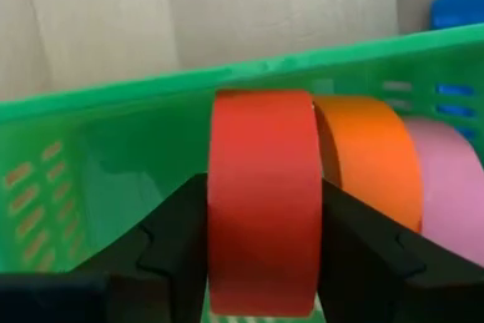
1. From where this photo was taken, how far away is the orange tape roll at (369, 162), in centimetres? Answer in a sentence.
I'd say 11.4 cm.
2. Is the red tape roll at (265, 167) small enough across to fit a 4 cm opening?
Yep
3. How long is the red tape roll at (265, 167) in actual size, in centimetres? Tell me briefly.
5.4 cm end to end.
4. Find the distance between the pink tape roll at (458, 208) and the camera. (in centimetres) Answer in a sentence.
That's 12.9 cm.
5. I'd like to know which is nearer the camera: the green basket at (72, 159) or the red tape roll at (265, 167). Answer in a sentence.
It's the red tape roll.
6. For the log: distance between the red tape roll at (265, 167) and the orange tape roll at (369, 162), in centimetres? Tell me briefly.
Roughly 4.1 cm in a straight line.
